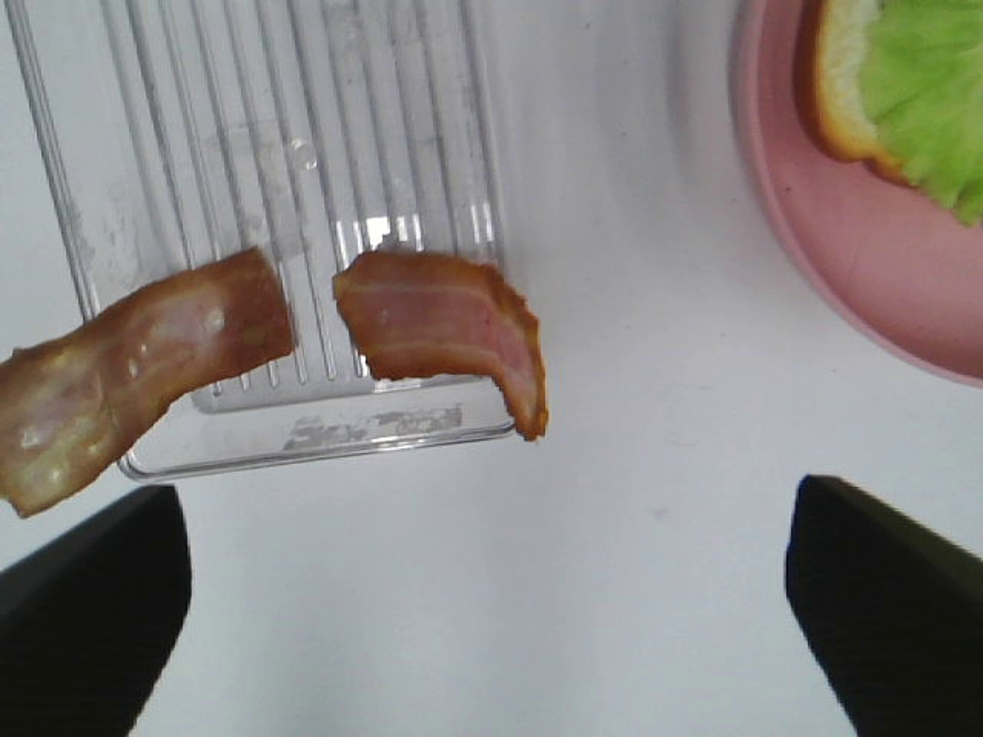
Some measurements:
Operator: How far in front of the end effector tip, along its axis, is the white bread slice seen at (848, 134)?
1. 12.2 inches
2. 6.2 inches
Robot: 2
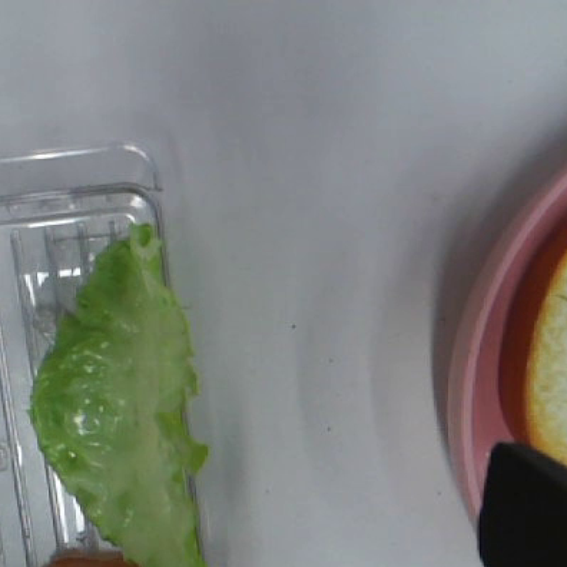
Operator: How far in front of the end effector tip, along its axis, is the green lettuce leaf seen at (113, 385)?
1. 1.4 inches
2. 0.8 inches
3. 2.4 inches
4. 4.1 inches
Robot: 4
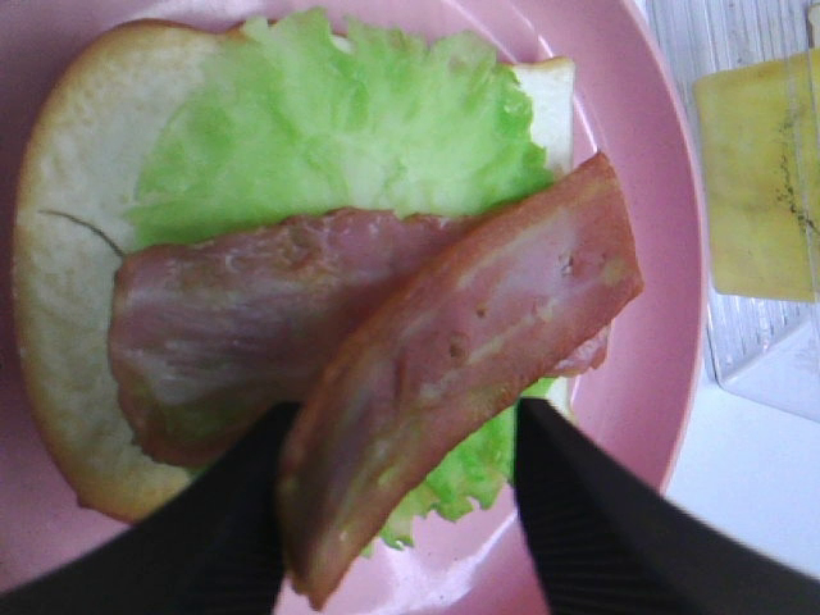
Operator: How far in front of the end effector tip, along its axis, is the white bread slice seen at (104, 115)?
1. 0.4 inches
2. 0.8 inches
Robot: 1
